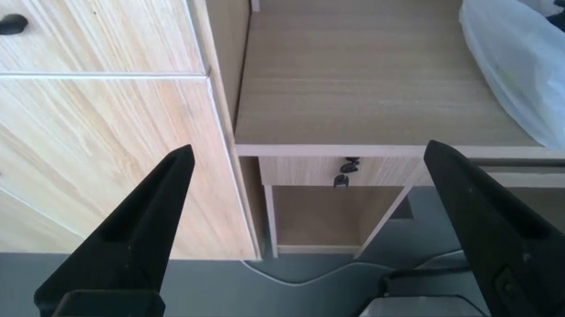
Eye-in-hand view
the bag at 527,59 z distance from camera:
40 cm
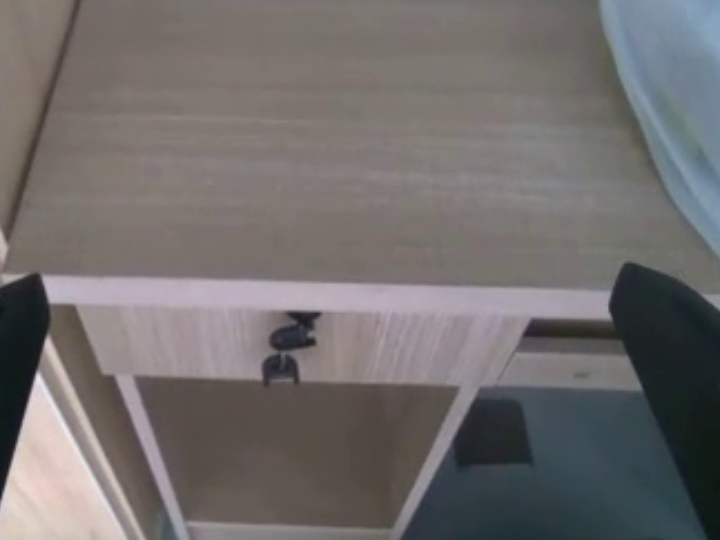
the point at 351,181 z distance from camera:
47 cm
